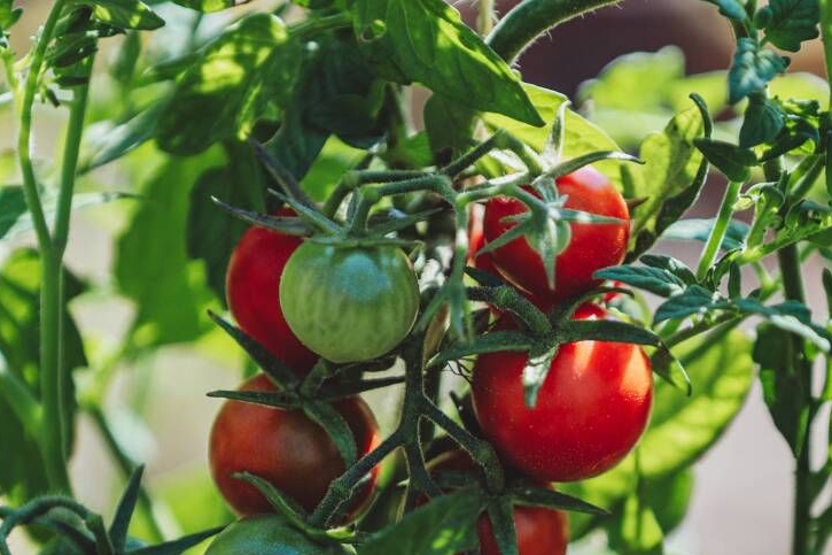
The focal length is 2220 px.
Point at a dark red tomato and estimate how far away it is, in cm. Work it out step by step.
Position in the image: (565, 408)
Edges: (480, 424), (650, 391)
Span in pixels = sqrt((650 - 480)^2 + (424 - 391)^2) = 173 px
Physical span: about 3.1 cm
Distance from the camera = focal length * physical span / span in pixels = 2220 * 3.1 / 173 = 39.8 cm
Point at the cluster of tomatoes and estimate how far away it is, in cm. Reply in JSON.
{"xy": [515, 425], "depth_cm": 40.1}
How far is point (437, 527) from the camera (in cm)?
36.8
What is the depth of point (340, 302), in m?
0.378
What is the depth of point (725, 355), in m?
0.486
